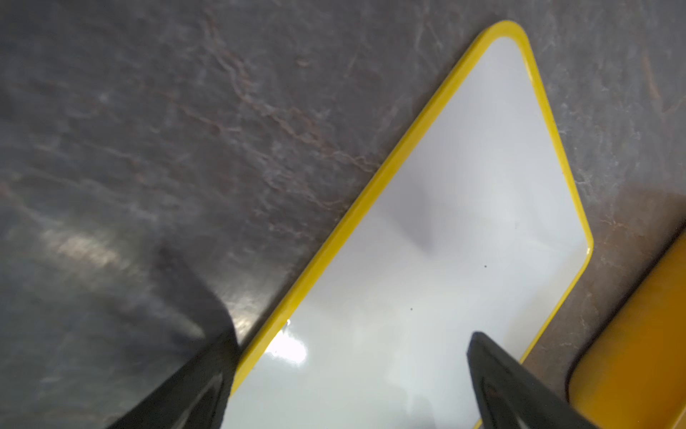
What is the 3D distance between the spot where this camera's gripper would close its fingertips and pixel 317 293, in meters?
0.023

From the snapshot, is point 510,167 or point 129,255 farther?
point 510,167

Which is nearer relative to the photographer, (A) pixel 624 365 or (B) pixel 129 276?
(B) pixel 129 276

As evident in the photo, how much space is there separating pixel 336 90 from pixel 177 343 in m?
0.104

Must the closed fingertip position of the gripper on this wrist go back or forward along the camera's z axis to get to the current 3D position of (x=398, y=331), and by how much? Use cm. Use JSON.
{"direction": "forward", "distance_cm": 3.8}

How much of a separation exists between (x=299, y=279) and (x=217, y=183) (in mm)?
48

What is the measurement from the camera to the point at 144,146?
0.230 ft

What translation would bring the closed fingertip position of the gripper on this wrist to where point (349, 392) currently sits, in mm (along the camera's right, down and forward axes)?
(2, 41, 34)

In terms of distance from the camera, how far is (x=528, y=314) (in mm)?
192

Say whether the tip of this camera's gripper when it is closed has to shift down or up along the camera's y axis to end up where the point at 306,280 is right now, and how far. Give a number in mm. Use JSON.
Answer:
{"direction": "up", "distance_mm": 23}

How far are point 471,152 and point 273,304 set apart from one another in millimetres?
115

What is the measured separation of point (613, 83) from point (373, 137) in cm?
18.4

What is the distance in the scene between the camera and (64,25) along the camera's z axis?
0.191 ft

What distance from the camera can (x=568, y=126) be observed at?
151 mm

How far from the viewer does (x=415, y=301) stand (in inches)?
5.23

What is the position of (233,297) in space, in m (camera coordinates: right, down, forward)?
(-0.043, 0.031, 0.092)

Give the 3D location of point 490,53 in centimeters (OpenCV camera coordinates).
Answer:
(6.7, -6.9, 11.1)

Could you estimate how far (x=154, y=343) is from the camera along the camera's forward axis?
0.277 feet

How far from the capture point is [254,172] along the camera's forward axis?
0.276 feet

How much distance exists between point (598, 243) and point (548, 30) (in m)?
0.190

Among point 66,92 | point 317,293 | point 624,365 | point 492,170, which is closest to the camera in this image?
point 66,92

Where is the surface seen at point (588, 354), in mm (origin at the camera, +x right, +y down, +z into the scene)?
(268, 147, 265)

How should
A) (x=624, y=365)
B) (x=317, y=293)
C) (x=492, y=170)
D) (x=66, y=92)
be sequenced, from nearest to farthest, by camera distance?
(x=66, y=92) → (x=317, y=293) → (x=492, y=170) → (x=624, y=365)

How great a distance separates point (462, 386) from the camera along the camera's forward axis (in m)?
0.178

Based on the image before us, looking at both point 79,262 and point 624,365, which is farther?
point 624,365

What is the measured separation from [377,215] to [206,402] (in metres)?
0.088

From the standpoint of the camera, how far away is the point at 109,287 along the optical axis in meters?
0.075
